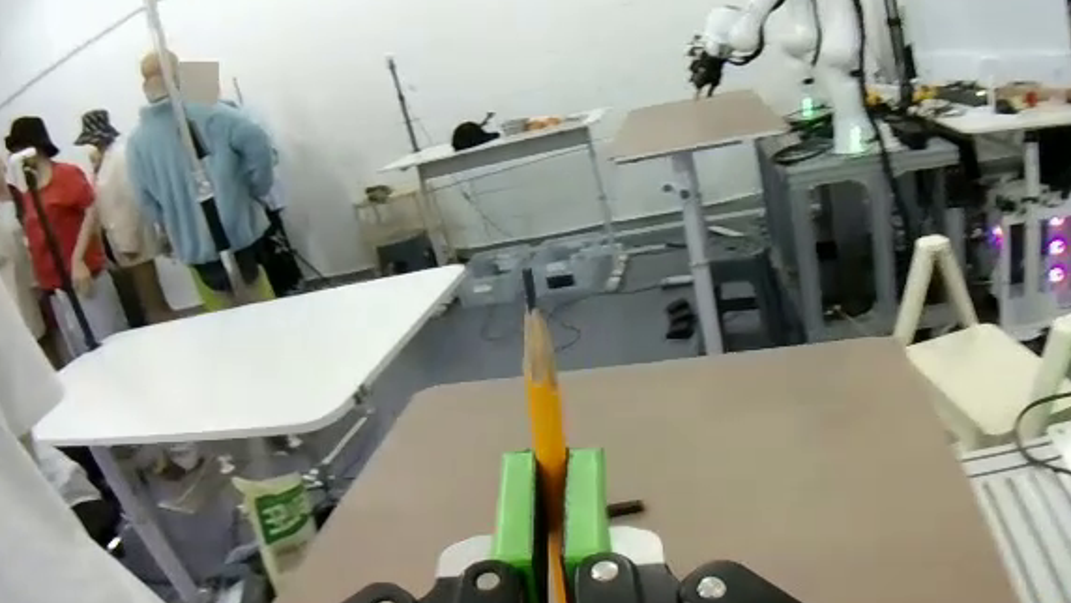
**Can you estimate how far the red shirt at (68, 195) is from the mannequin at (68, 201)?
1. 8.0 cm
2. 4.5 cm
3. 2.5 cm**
3

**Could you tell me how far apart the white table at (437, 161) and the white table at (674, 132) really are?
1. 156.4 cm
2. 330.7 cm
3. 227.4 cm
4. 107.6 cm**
1

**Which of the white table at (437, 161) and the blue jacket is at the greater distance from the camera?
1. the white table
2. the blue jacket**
1

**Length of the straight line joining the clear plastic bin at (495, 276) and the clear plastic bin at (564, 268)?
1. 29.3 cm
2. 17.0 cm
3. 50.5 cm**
3

